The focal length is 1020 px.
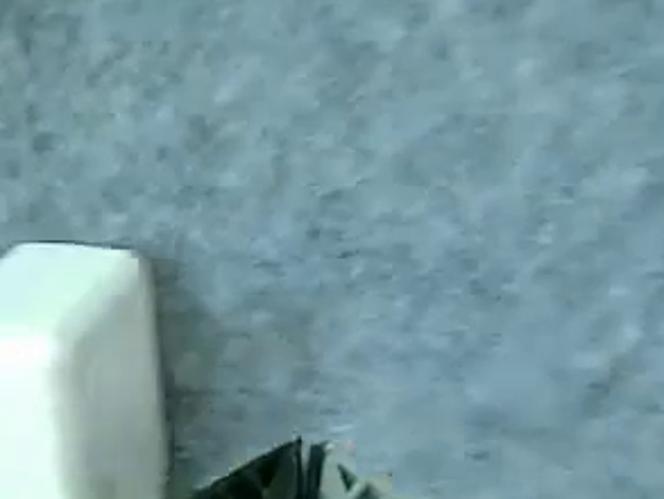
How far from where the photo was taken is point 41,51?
149 millimetres

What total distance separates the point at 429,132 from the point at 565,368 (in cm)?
4.3

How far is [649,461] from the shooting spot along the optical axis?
16.0cm

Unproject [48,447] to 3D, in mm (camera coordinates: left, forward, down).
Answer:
(38, 136, 27)

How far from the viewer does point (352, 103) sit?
14.7 centimetres

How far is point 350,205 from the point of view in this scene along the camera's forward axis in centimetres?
15.2

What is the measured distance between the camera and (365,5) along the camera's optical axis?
14.2 centimetres

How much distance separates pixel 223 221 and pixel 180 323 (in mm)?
19

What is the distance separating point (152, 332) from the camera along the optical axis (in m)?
0.16

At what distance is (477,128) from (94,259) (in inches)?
2.35

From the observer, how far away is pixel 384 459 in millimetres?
165

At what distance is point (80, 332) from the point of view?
0.453 feet

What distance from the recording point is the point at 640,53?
0.459 feet

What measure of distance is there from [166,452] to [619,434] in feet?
0.24

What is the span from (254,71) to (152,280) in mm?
36

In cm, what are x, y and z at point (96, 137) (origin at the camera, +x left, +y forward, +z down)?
(3.4, 15.2, -1.6)

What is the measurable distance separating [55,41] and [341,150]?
1.69 inches

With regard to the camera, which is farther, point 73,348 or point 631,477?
point 631,477

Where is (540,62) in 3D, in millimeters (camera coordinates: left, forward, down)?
(-29, 142, -25)

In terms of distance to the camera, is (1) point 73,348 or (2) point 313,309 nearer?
(1) point 73,348
